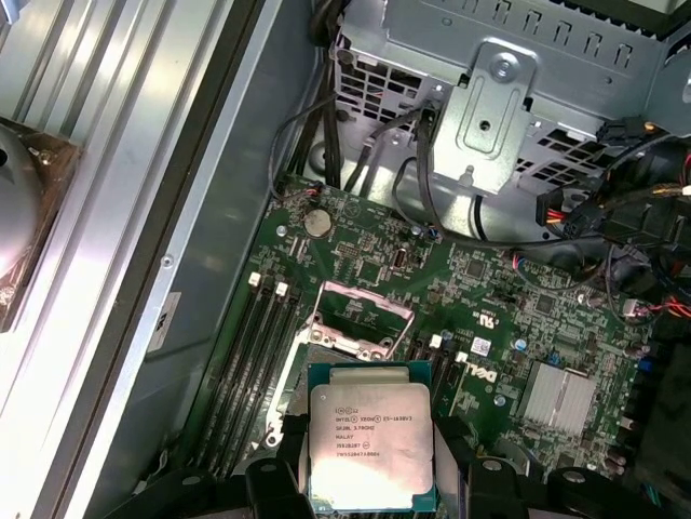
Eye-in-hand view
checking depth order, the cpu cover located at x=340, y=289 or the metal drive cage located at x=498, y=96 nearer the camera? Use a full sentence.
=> In the comparison between the cpu cover located at x=340, y=289 and the metal drive cage located at x=498, y=96, the closer to the camera is the metal drive cage.
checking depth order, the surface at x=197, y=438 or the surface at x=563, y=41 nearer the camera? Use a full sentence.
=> In the comparison between the surface at x=197, y=438 and the surface at x=563, y=41, the closer to the camera is the surface at x=563, y=41.
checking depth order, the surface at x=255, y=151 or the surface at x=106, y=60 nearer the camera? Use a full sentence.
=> In the comparison between the surface at x=255, y=151 and the surface at x=106, y=60, the closer to the camera is the surface at x=255, y=151.
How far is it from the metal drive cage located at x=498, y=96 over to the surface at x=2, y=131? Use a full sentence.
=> A straight line from the metal drive cage located at x=498, y=96 to the surface at x=2, y=131 would be 35.5 cm long.
